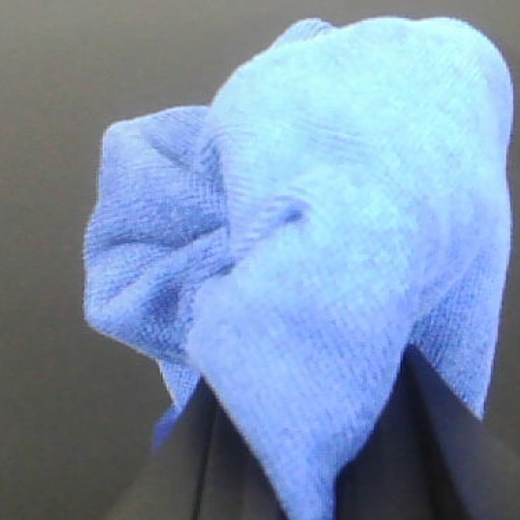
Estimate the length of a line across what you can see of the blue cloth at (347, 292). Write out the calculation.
Actual size ≈ 7.7 cm
Edge pixels: (86, 290), (500, 294)
Size in pixels = √((500 − 86)² + (294 − 290)²) = 414 px
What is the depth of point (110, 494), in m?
0.333
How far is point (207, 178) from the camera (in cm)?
11.7
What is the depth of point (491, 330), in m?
0.130
